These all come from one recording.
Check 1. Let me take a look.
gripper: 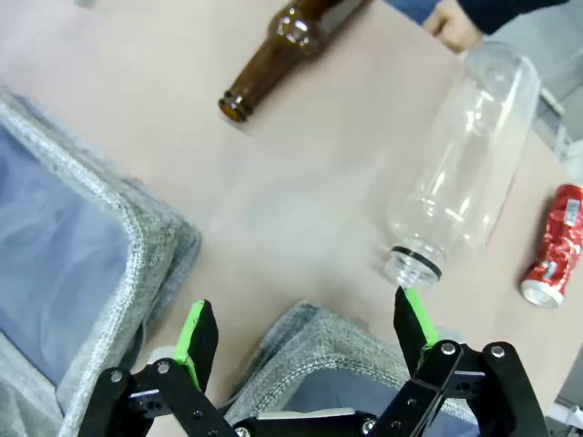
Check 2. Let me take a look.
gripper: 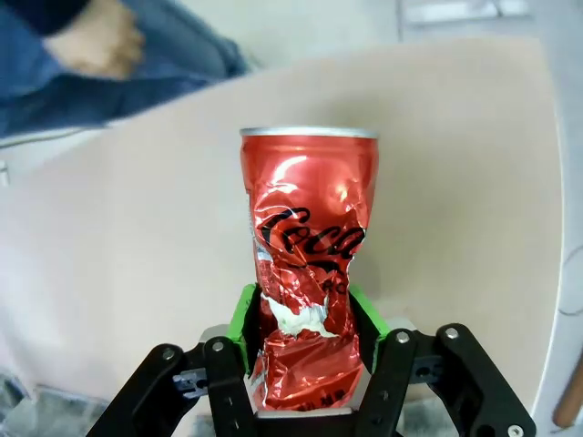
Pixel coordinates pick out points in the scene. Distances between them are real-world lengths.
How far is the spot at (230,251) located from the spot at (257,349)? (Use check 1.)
Roughly 7.9 centimeters.

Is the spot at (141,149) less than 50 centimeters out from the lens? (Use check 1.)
Yes.

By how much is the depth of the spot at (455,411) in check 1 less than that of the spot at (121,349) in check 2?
7.0 centimeters.

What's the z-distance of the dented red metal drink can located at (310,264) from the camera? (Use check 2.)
Roughly 11.8 centimeters.

